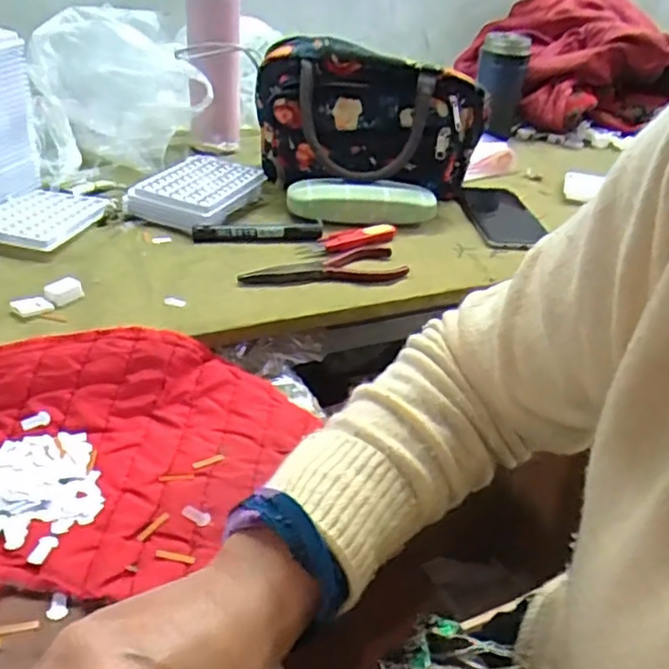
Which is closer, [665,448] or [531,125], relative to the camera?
[665,448]

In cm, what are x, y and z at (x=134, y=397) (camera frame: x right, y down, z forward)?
(-14.4, 4.6, 47.3)

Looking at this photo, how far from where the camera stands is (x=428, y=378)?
0.386m

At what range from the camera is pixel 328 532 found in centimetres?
30.1

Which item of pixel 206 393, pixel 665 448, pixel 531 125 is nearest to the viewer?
pixel 665 448

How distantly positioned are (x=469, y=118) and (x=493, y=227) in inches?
16.42

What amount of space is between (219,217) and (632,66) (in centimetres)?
81.5

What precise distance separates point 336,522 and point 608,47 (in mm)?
1041

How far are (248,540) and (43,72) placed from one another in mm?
648

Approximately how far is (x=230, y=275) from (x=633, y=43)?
33.86 inches

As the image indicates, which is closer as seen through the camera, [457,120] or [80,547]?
[80,547]

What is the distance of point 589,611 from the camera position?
11.35 inches

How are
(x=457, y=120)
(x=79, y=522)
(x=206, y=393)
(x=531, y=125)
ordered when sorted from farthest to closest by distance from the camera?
(x=531, y=125)
(x=457, y=120)
(x=206, y=393)
(x=79, y=522)

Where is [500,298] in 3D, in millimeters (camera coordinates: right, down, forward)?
(101, -22, 401)

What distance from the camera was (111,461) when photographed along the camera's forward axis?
1.428 ft

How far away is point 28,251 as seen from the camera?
0.585m

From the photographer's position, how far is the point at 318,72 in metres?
0.708

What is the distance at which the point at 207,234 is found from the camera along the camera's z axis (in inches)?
25.59

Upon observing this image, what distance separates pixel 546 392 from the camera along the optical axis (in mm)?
341

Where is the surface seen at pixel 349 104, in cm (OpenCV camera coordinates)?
(1.7, -25.5, 73.0)

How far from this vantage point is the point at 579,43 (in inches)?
43.23

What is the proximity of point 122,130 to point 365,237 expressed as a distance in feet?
1.245

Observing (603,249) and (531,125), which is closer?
(603,249)
